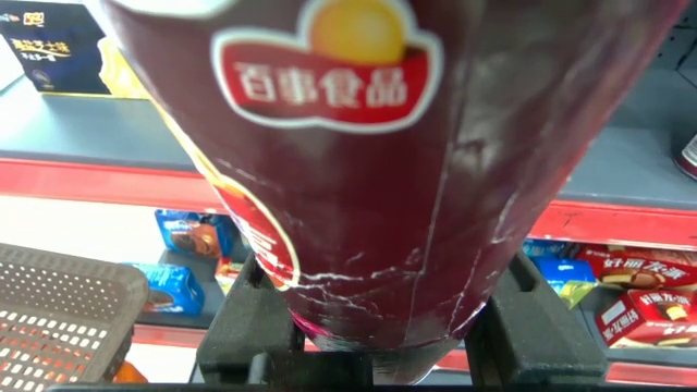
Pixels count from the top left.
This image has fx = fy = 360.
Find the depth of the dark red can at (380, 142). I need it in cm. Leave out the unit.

3.8

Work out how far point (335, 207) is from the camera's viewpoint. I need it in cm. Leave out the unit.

4.6

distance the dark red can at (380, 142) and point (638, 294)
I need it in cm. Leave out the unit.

78.7

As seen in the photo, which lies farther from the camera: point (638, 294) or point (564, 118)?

point (638, 294)

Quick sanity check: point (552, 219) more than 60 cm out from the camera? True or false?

false

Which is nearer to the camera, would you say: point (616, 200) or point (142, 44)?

point (142, 44)

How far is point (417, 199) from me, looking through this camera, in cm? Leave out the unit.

4.4

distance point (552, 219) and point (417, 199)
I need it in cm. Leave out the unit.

34.5

